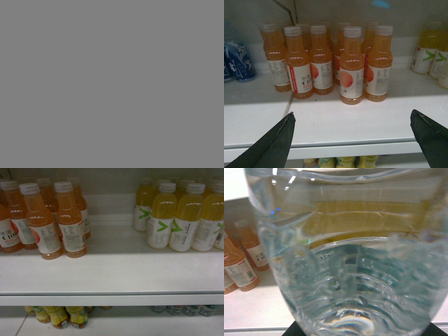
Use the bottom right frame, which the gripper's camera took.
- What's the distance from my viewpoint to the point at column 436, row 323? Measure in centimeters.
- 26.6 centimeters.
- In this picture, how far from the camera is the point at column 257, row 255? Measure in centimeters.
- 49.8 centimeters.
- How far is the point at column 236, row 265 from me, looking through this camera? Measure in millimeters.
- 413 millimeters.
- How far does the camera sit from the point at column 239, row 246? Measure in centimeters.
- 46.6 centimeters.
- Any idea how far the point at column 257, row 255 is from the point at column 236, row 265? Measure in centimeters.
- 9.2 centimeters.
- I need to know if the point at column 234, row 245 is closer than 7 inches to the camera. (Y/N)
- N.
